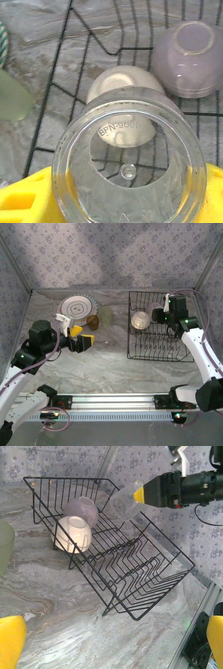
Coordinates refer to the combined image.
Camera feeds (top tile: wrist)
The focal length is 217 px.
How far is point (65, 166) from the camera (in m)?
0.079
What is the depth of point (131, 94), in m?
0.086
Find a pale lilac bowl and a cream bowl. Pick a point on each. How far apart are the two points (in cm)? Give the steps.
Pale lilac bowl: pixel (193, 58), depth ≈ 26.3 cm
Cream bowl: pixel (125, 77), depth ≈ 27.0 cm
Gap in the image plane ≈ 8.7 cm
Depth gap = 27.0 - 26.3 = 0.7 cm
Straight-line distance = sqrt(gap in the image plane^2 + depth gap^2) = sqrt(8.7^2 + 0.7^2) = 8.7 cm
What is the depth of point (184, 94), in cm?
29.4
